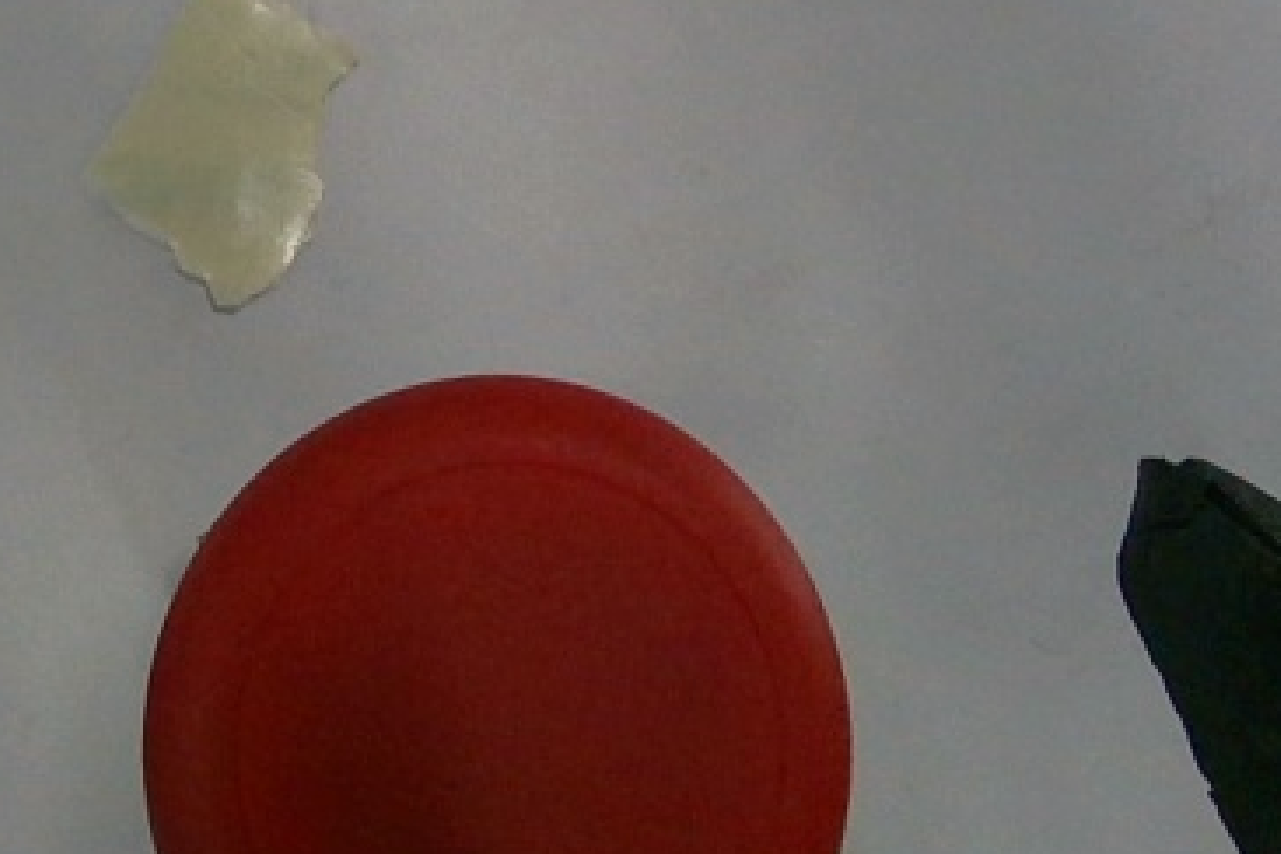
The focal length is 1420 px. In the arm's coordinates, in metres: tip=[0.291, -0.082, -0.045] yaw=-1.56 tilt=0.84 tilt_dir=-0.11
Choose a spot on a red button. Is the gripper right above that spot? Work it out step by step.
Red button: pixel (498, 705)
Spot straight below the gripper: (562, 538)
Offset right in the image ≈ -0.008 m
Offset up in the image ≈ -0.010 m
Image right, in the arm's axes = (cos(yaw), sin(yaw)) = (cos(-1.56), sin(-1.56)) = (0.011, -1.000)
Image up, in the arm's axes = (-sin(yaw), cos(yaw)) = (1.000, 0.011)
Move = offset right * image right + offset up * image up = -0.008 * (0.011, -1.000) + (-0.010) * (1.000, 0.011) = (-0.010, 0.008) m
Target = tip + move = (0.291, -0.082) + (-0.010, 0.008) = (0.281, -0.074) m
Length of the move = sqrt((-0.010)^2 + 0.008^2) = 0.013 m
Lined up (within 0.02 m)? 0.013 < 0.02, so yes
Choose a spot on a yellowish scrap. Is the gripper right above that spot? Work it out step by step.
Yellowish scrap: pixel (225, 141)
Spot straight below the gripper: (562, 538)
Offset right in the image ≈ -0.026 m
Offset up in the image ≈ 0.045 m
Image right, in the arm's axes = (cos(yaw), sin(yaw)) = (cos(-1.56), sin(-1.56)) = (0.011, -1.000)
Image up, in the arm's axes = (-sin(yaw), cos(yaw)) = (1.000, 0.011)
Move = offset right * image right + offset up * image up = -0.026 * (0.011, -1.000) + 0.045 * (1.000, 0.011) = (0.045, 0.026) m
Target = tip + move = (0.291, -0.082) + (0.045, 0.026) = (0.336, -0.056) m
Length of the move = sqrt(0.045^2 + 0.026^2) = 0.052 m
Lined up (within 0.02 m)? 0.052 >= 0.02, so no
